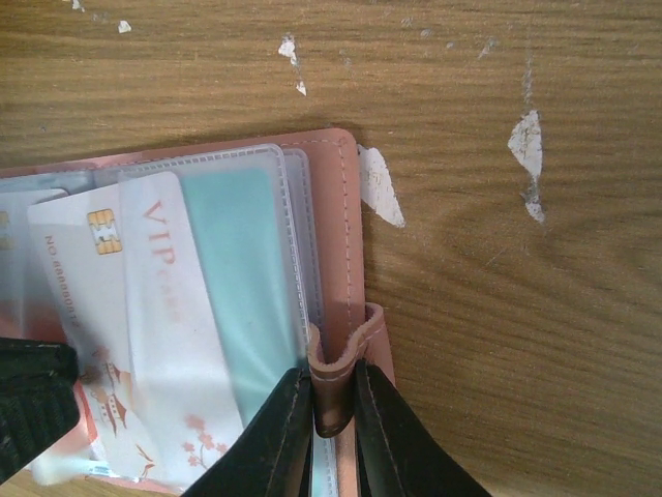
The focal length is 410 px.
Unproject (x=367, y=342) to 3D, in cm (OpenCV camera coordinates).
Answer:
(0.8, 2.1, 9.1)

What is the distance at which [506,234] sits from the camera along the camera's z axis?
88 mm

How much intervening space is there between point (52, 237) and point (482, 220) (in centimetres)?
11.3

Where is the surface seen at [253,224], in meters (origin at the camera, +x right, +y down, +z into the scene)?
(-0.017, -0.006, 0.089)

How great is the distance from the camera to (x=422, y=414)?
0.099 metres

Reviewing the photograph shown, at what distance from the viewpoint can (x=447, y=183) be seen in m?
0.090

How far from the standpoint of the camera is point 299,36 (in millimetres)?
95

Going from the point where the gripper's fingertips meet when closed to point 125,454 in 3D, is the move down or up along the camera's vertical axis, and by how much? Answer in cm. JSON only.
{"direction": "down", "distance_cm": 2.9}

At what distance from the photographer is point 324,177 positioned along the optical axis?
9.4 cm

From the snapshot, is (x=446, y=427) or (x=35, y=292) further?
(x=35, y=292)

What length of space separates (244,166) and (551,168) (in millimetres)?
64

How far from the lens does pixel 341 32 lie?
3.62 inches

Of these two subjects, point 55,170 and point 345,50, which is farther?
point 55,170

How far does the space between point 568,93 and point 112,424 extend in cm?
14.6

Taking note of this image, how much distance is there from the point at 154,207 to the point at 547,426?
0.105 metres

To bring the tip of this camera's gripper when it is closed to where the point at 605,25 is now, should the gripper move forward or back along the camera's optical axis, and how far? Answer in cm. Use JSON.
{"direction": "back", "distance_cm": 1.9}

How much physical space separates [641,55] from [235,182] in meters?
0.084

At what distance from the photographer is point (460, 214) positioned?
0.090m

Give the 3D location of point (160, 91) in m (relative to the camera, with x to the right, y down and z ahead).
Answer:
(-0.047, -0.043, 0.109)

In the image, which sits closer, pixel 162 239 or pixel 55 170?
pixel 162 239

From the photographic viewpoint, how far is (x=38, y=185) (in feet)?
0.367

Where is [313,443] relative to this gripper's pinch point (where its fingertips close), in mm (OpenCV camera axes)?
(-5, 13, 1)

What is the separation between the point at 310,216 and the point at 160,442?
81 mm

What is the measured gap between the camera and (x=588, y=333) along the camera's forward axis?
0.086 metres

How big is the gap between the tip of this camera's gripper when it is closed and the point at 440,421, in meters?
0.027
